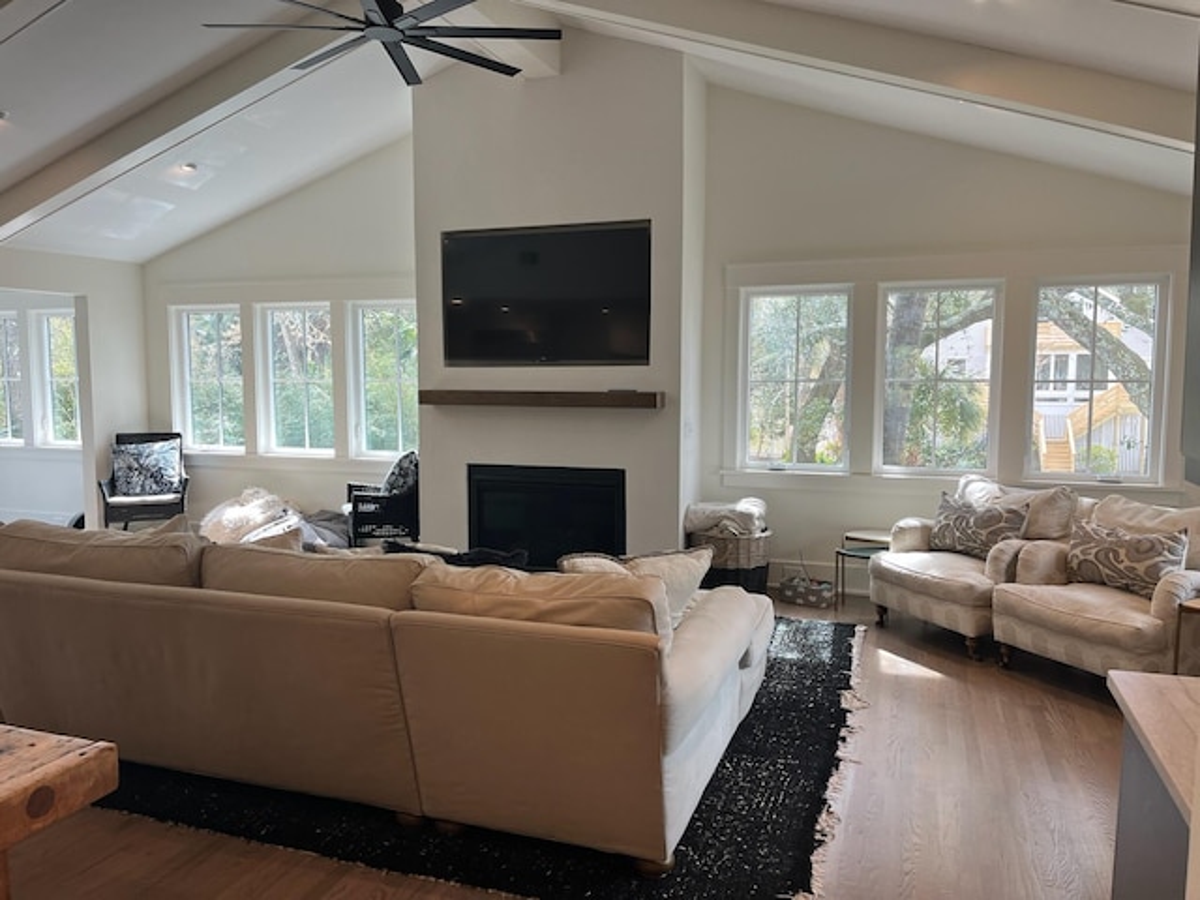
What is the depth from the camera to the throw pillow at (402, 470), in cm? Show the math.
Edges: (416, 451), (391, 495)
Real span across the line of sight: about 37.7 cm
Span in the image = sqrt((416 - 391)^2 + (495 - 451)^2) = 51 px
Focal length: about 820 px
Depth = focal length * real span / span in the image = 820 * 37.7 / 51 = 606.2 cm
